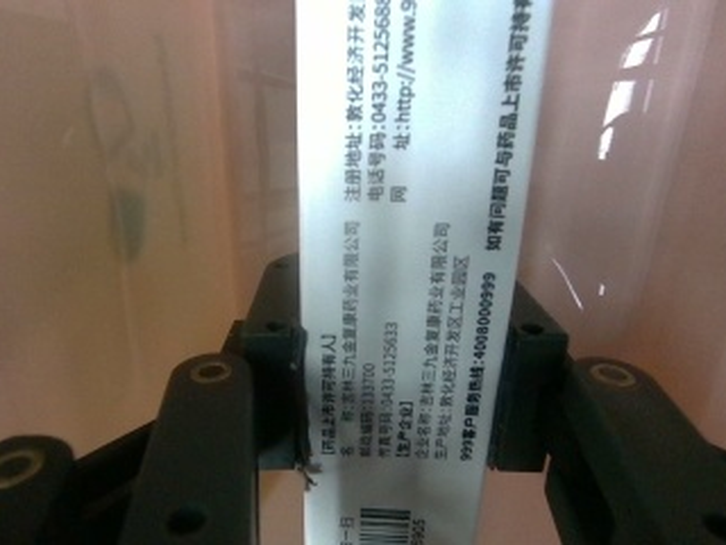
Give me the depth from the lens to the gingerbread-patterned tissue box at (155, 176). No gingerbread-patterned tissue box in view, so I can't say.
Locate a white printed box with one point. (409, 273)
